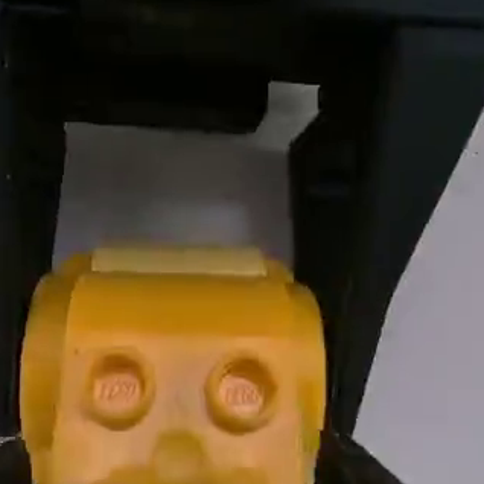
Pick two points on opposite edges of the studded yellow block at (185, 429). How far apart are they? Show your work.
True span ≈ 4.6 cm
Edges: (23, 429), (321, 429)
Apparent span = 321 − 23 = 298 px
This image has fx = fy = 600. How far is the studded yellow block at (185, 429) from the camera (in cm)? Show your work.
Depth = focal length × true span ÷ apparent span = 600 × 4.6 ÷ 298 = 9.3 cm
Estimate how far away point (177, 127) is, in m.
0.150
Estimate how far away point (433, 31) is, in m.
0.095
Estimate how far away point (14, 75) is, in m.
0.098
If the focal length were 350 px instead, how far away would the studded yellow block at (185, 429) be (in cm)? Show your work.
Depth = focal length × true span ÷ apparent span = 350 × 4.6 ÷ 298 = 5.4 cm
